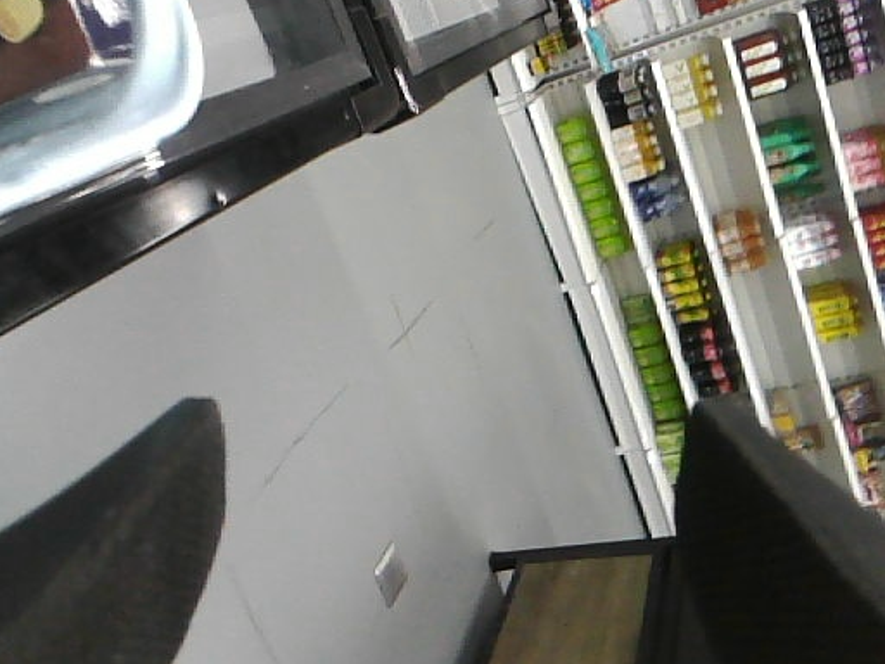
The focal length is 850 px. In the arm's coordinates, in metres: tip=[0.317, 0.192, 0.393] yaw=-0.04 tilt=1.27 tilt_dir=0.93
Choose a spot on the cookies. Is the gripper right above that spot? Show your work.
Cookies: pixel (14, 14)
Where the gripper would land: left of the image
Offset right in the image ≈ 0.020 m
Offset up in the image ≈ 0.193 m
Image right, in the arm's axes = (cos(yaw), sin(yaw)) = (cos(-0.04), sin(-0.04)) = (0.999, -0.040)
Image up, in the arm's axes = (-sin(yaw), cos(yaw)) = (0.040, 0.999)
Move = offset right × image right + offset up × image up = 0.020 × (0.999, -0.040) + 0.193 × (0.040, 0.999) = (0.028, 0.192) m
Target = tip + move = (0.317, 0.192) + (0.028, 0.192) = (0.345, 0.384) m
Distance to move = √(0.028² + 0.192²) = 0.194 m
Lined up (within 0.02 m)? 0.194 ≥ 0.02, so no
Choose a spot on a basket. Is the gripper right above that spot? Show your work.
Basket: pixel (165, 56)
Where the gripper would land: left of the image
Offset right in the image ≈ 0.066 m
Offset up in the image ≈ 0.201 m
Image right, in the arm's axes = (cos(yaw), sin(yaw)) = (cos(-0.04), sin(-0.04)) = (0.999, -0.040)
Image up, in the arm's axes = (-sin(yaw), cos(yaw)) = (0.040, 0.999)
Move = offset right × image right + offset up × image up = 0.066 × (0.999, -0.040) + 0.201 × (0.040, 0.999) = (0.074, 0.198) m
Target = tip + move = (0.317, 0.192) + (0.074, 0.198) = (0.391, 0.390) m
Distance to move = √(0.074² + 0.198²) = 0.211 m
Lined up (within 0.02 m)? 0.211 ≥ 0.02, so no
